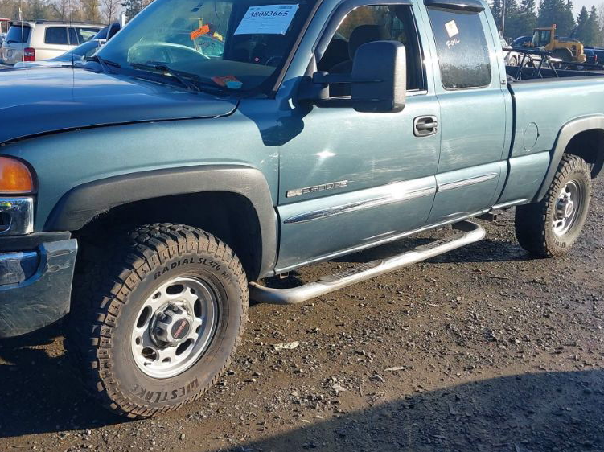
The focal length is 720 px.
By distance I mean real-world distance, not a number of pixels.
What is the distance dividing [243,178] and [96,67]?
141 centimetres

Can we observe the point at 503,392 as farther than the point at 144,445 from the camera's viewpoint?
Yes

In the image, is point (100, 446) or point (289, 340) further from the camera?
point (289, 340)

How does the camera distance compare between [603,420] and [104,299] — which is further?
[603,420]

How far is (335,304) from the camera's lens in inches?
192

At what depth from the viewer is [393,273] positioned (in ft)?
18.4

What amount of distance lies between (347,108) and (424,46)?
35.0 inches

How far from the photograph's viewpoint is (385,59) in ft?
11.2

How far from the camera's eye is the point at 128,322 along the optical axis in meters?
3.09

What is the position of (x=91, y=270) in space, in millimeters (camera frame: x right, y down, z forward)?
(-912, 193, 3058)

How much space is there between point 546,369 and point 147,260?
2401 mm

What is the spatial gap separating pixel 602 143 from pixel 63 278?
490 centimetres

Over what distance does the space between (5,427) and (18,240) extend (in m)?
0.97

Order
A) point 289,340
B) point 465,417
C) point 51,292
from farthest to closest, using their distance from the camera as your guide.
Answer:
1. point 289,340
2. point 465,417
3. point 51,292

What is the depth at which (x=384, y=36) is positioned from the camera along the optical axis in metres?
4.30

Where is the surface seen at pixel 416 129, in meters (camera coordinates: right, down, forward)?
(0.66, -0.56, 4.19)

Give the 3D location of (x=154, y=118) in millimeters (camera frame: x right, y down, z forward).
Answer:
(-642, -468, 3081)

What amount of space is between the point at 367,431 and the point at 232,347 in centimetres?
77

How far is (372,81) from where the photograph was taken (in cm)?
342

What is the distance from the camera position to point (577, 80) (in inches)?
221

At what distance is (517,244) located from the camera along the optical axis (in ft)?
21.3

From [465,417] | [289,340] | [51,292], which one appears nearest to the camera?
[51,292]

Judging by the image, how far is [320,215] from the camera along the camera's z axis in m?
3.78
